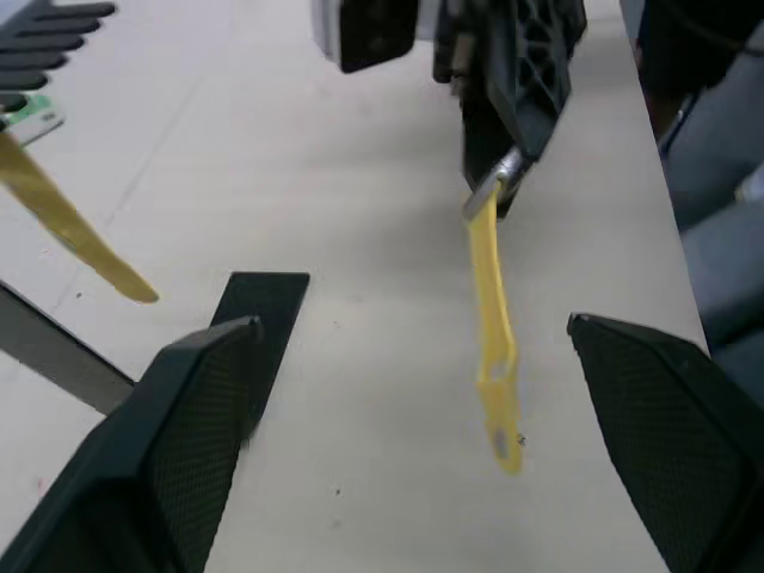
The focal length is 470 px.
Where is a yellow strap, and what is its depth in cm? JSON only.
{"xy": [28, 182], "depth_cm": 15.0}
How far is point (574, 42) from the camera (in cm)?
18.0
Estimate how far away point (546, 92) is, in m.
0.149
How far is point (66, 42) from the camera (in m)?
0.679
